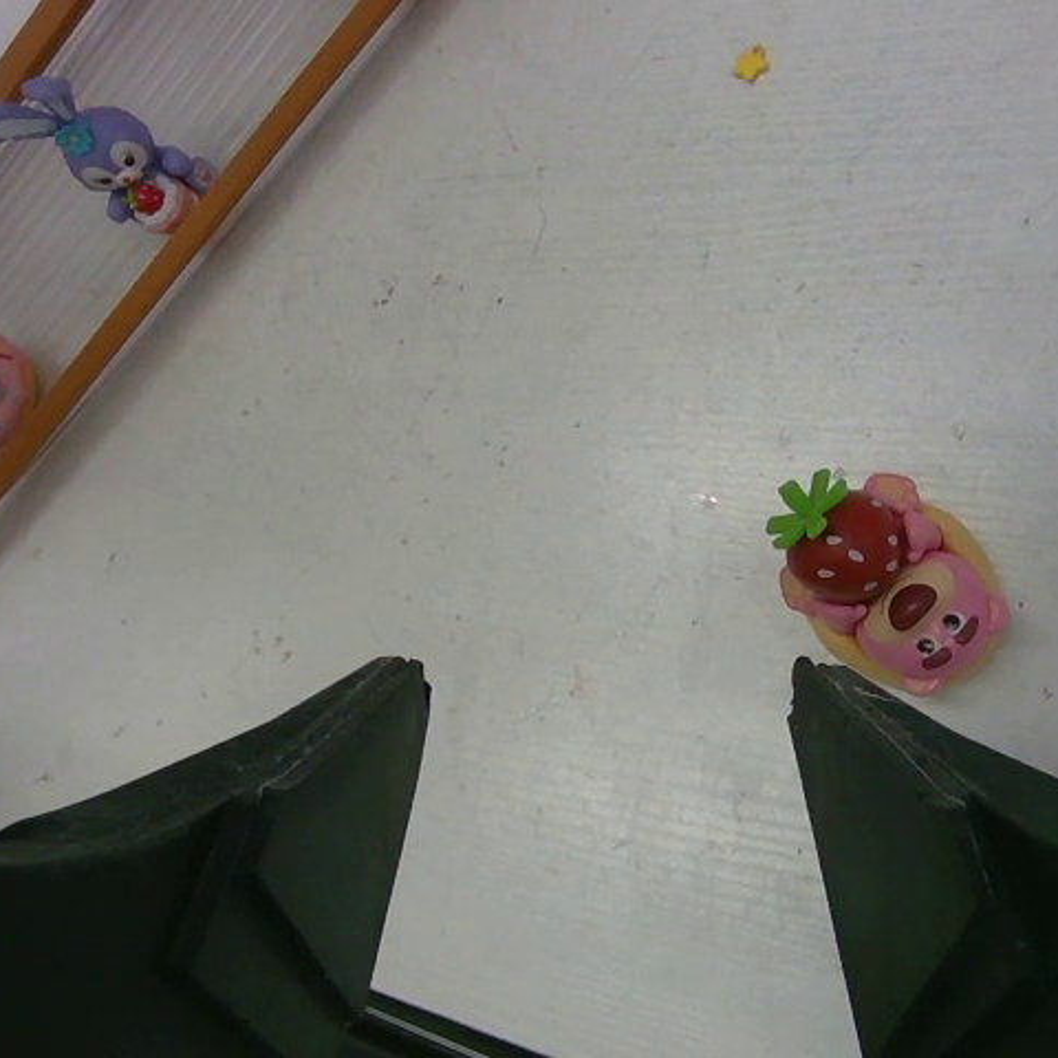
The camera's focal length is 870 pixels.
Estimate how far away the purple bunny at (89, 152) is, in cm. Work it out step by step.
True size ≈ 3.3 cm
Edge pixels: (75, 176), (117, 109)
Apparent size = √((117 − 75)² + (176 − 109)²) = 79 px
Depth = focal length × true size / apparent size = 870 × 3.3 / 79 = 36.3 cm
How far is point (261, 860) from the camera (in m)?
0.081
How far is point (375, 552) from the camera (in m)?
0.342
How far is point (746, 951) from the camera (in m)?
0.270
